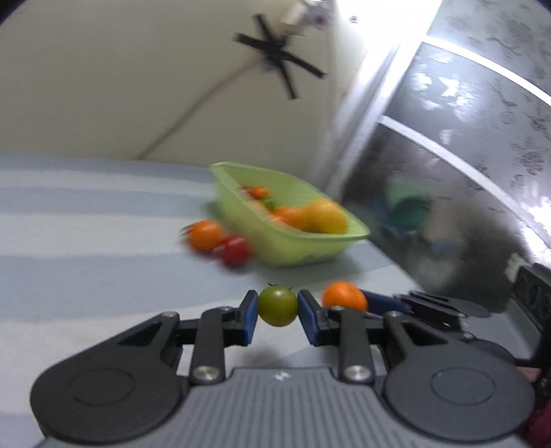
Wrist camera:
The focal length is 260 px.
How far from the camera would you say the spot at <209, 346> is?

7.3 cm

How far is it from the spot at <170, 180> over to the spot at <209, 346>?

32.6 cm

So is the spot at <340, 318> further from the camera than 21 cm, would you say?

No

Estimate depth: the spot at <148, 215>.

24.3 cm

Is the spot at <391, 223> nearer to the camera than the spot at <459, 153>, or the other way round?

The spot at <459, 153>

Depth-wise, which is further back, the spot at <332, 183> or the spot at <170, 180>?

The spot at <332, 183>

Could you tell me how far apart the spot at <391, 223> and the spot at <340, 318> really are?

53.1 cm

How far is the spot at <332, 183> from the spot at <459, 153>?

33.9 cm

